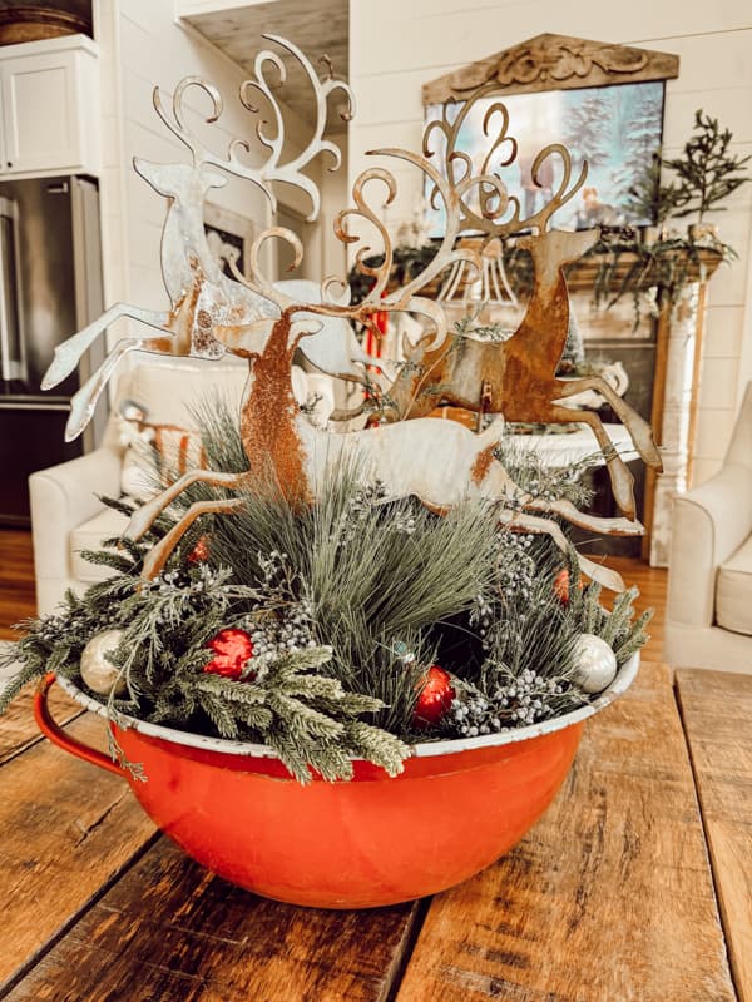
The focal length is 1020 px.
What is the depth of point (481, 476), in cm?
82.2
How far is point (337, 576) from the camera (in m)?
0.744
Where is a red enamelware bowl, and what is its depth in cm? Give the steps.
Pixel: (341, 816)
Edges: (40, 725), (547, 805)
Apparent size = √((547 - 40)² + (805 - 725)²) = 513 px
Actual size ≈ 36.5 cm
Distance from the camera = focal length · actual size / apparent size = 1020 · 36.5 / 513 = 72.6 cm
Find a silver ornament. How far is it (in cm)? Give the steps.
Pixel: (102, 665)
Edges: (102, 633), (103, 695)
Apparent size = √((103 - 102)² + (695 - 633)²) = 62 px
Actual size ≈ 4.6 cm
Distance from the camera = focal length · actual size / apparent size = 1020 · 4.6 / 62 = 75.7 cm
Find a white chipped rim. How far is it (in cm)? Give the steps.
Pixel: (414, 752)
Edges: (78, 702), (624, 692)
Apparent size = √((624 - 78)² + (702 - 692)²) = 546 px
Actual size ≈ 37.4 cm
Distance from the camera = focal length · actual size / apparent size = 1020 · 37.4 / 546 = 69.9 cm
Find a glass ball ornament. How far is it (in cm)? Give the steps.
Pixel: (593, 663)
Edges: (589, 634), (598, 692)
Apparent size = √((598 - 589)² + (692 - 634)²) = 59 px
Actual size ≈ 4.4 cm
Distance from the camera = focal length · actual size / apparent size = 1020 · 4.4 / 59 = 76.1 cm
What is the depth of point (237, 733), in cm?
69.8
